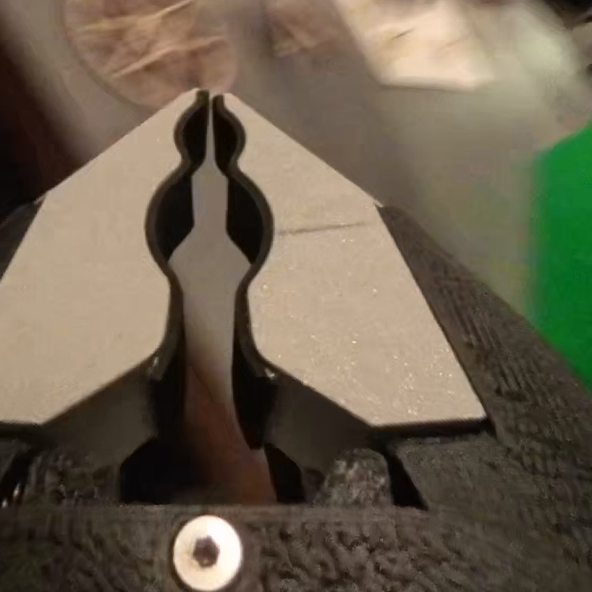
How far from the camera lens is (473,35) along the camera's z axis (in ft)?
1.67

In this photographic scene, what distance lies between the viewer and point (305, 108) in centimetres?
27.2

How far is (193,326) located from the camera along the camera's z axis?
18.5 centimetres

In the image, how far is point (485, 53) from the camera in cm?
50.8

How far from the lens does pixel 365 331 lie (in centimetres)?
8.0

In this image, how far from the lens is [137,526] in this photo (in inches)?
2.26

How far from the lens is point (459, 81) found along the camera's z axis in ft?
1.43

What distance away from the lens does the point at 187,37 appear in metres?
0.22
